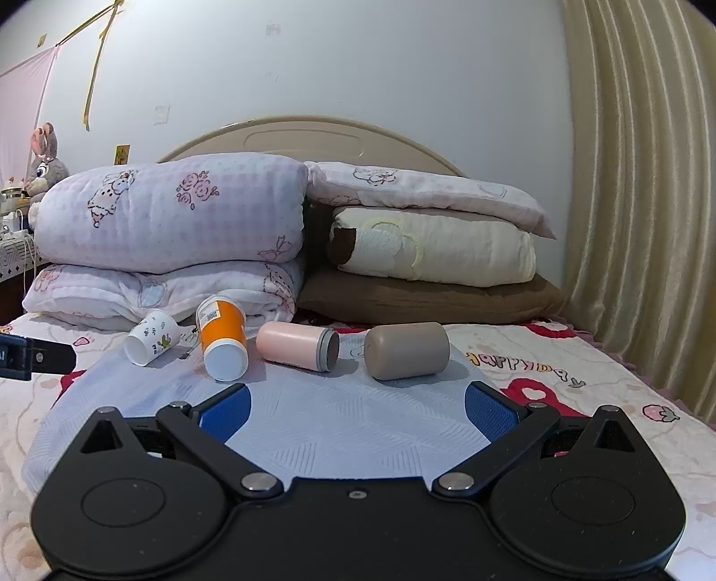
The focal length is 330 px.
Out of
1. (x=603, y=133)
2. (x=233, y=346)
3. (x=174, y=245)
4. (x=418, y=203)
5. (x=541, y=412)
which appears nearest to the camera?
(x=541, y=412)

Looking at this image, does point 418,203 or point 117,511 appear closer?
point 117,511

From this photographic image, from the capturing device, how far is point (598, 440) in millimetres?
66

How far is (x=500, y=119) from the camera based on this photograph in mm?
1055

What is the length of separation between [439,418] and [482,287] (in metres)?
0.458

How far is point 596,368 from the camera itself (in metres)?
0.539

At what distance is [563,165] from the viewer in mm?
1118

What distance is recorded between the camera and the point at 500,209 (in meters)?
0.699

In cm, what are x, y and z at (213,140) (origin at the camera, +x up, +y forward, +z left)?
(57.3, 94.1, 47.7)

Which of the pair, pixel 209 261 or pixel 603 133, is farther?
pixel 603 133

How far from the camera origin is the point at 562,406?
1.416 feet

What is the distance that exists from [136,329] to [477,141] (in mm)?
1219

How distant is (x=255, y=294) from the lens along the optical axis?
0.557m

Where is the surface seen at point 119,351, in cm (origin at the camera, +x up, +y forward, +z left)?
(-6.5, 44.1, 38.3)

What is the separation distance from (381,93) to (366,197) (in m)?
0.641

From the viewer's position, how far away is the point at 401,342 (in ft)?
1.412

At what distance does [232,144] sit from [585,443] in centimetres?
116.3

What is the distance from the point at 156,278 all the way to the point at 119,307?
9.8 cm

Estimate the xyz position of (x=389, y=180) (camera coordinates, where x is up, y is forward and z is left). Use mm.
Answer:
(282, 677, -71)

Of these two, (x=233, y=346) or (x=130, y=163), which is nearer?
(x=233, y=346)

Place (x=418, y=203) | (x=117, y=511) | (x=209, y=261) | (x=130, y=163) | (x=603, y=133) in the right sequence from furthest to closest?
(x=130, y=163) > (x=603, y=133) > (x=418, y=203) > (x=209, y=261) > (x=117, y=511)

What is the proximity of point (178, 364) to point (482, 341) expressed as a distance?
0.563m

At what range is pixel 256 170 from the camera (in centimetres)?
53.4
